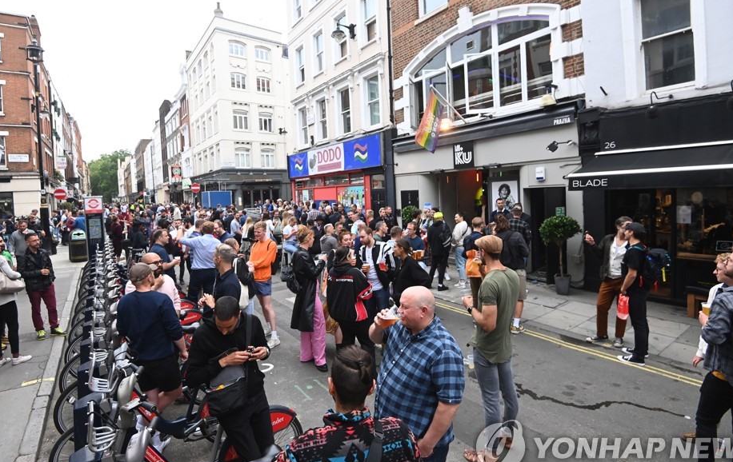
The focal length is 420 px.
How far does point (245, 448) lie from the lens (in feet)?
10.3

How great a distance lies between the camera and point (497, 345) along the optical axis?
3.77 meters

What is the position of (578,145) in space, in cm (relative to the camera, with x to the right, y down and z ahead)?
(489, -199, 971)

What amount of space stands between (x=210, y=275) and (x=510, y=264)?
5707 millimetres

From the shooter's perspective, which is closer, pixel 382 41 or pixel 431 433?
pixel 431 433

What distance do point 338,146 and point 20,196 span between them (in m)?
23.0

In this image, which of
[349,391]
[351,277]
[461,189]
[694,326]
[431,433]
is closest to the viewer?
[349,391]

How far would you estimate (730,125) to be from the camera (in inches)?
294

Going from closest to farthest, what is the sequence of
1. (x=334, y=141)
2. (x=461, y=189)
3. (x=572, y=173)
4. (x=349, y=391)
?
(x=349, y=391)
(x=572, y=173)
(x=461, y=189)
(x=334, y=141)

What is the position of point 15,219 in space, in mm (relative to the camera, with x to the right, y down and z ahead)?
(-19014, -631, 22075)

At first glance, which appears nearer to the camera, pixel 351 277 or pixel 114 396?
pixel 114 396

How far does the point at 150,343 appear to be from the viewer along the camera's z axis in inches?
156

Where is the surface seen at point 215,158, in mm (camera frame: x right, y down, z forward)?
(-14335, -6883, 39130)

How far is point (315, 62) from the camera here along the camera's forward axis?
21.1 m

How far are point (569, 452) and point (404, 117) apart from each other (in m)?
13.2

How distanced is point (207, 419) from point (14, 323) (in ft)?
14.2

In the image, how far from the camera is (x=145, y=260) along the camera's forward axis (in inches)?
206

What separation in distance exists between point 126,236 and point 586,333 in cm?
1893

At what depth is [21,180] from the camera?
27.1 m

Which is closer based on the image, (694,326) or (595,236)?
(694,326)

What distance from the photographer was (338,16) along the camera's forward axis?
62.1 feet

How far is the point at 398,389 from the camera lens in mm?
2586

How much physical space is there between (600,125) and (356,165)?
10587 mm
